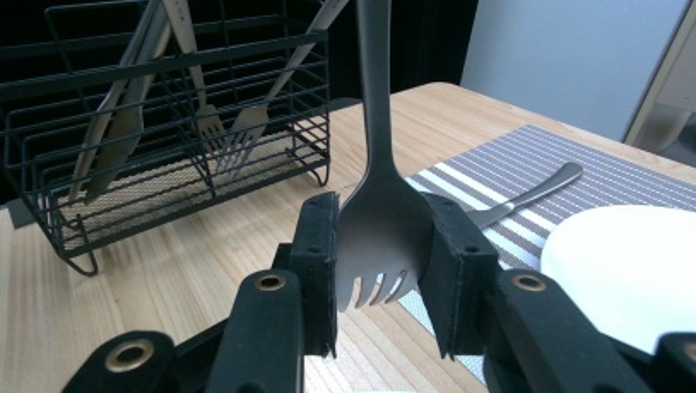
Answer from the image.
farther one between pixel [259, 185] and the knife near [123, 115]: pixel [259, 185]
pixel [146, 188] z-depth: 33 cm
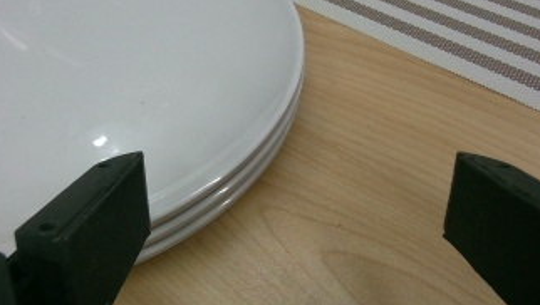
farther one between pixel [202, 191] and the plates near [62, 71]: the plates near [62, 71]
pixel [123, 186] z-depth: 8 cm
